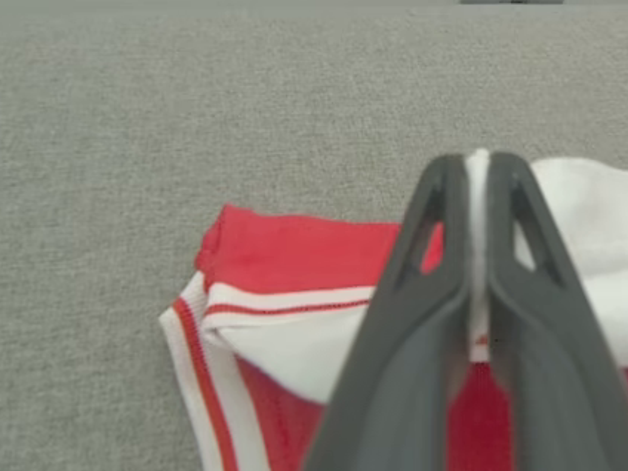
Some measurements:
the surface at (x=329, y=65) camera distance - 33.4 centimetres
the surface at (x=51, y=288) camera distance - 24.6 centimetres
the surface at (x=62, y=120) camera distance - 30.9 centimetres
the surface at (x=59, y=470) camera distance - 20.5 centimetres
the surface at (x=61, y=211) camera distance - 27.0 centimetres
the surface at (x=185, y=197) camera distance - 27.1 centimetres
